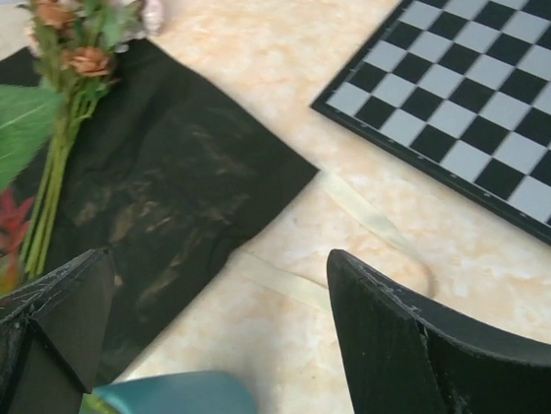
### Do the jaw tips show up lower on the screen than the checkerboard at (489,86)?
Yes.

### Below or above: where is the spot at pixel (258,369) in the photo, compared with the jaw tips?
Below.

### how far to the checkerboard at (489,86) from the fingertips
Around 0.445 m.

